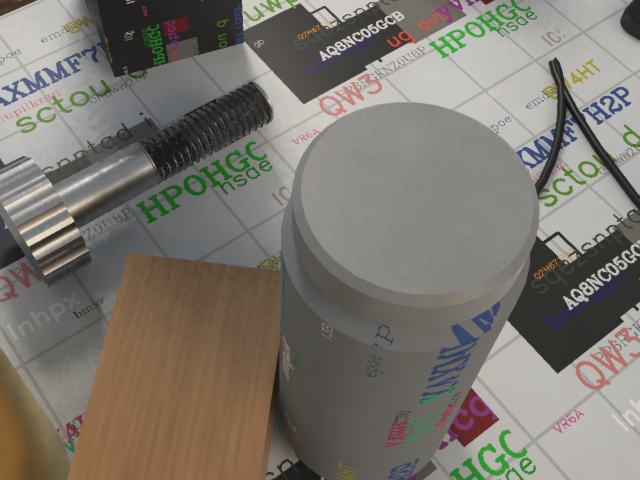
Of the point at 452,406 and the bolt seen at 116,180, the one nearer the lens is the point at 452,406.
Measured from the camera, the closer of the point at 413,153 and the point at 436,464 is the point at 413,153.
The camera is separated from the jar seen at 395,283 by 180 mm.
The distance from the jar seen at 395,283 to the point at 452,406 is 77 mm.
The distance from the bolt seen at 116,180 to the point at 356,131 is 153 mm.
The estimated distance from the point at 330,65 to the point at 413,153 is 218 mm.
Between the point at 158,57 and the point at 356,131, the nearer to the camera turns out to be the point at 356,131.
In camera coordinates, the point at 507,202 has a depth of 193 mm.
